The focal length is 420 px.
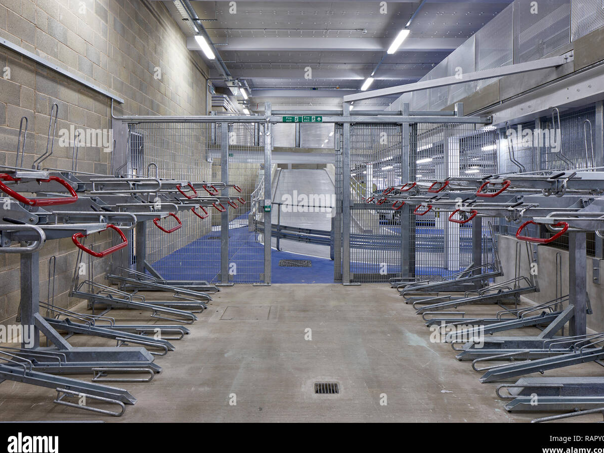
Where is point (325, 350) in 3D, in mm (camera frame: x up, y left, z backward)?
(-1154, -220, -3867)

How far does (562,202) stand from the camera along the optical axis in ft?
10.2

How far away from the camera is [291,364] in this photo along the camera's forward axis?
3.53 metres

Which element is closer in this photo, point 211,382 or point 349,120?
point 211,382

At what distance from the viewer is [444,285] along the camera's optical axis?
5802 millimetres

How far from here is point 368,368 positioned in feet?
11.3

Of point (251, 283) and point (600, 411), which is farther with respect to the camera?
point (251, 283)

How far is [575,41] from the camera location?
4.55 m

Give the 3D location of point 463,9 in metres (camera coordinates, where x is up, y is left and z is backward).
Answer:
(4.75, -3.53, -9.08)

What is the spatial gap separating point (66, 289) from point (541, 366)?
5195mm

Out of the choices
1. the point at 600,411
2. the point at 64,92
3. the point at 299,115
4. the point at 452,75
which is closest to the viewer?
the point at 600,411

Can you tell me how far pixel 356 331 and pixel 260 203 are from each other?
4.52 m

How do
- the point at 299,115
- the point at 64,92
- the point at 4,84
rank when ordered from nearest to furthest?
the point at 4,84 < the point at 64,92 < the point at 299,115

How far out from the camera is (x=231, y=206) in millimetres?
6293

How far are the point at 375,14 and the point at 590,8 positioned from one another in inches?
236

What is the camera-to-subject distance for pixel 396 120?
660 cm

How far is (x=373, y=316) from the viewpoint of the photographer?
16.3 feet

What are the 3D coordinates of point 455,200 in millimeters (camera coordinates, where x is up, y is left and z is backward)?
(235, -1370, -3697)

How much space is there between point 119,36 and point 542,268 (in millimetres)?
7056

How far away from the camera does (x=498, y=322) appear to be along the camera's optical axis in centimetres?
437

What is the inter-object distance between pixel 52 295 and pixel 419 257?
5.25 meters

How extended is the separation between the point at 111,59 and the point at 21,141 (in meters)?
2.60

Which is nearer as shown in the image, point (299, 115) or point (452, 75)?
point (299, 115)
